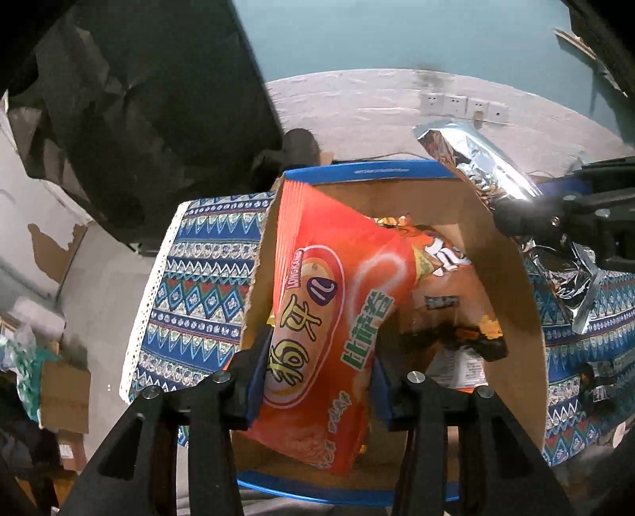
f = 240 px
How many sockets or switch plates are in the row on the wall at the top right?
Four
In this picture, how far from the camera is the surface at 155,361?
Roughly 296mm
What's the depth to the cardboard box at pixel 512,278?
Roughly 164mm
what depth is the orange snack bag at pixel 317,317 at
Roughly 99mm
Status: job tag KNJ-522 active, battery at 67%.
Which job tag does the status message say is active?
The active job tag is KNJ-522.
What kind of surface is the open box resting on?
It is resting on a surface covered with a patterned cloth.
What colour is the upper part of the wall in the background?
The upper part of the wall is light blue.
